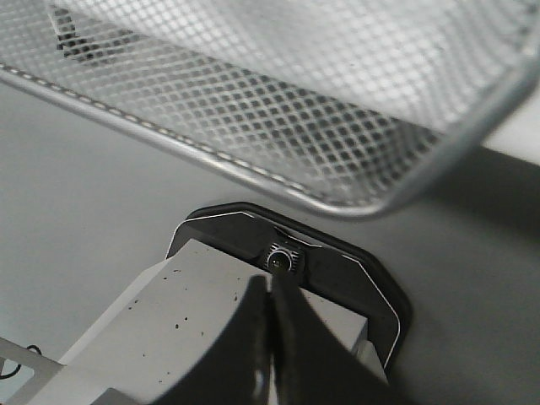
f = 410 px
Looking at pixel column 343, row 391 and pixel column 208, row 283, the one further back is pixel column 208, row 283.
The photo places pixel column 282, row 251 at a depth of 34 inches.
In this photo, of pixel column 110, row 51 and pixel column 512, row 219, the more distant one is pixel column 512, row 219.
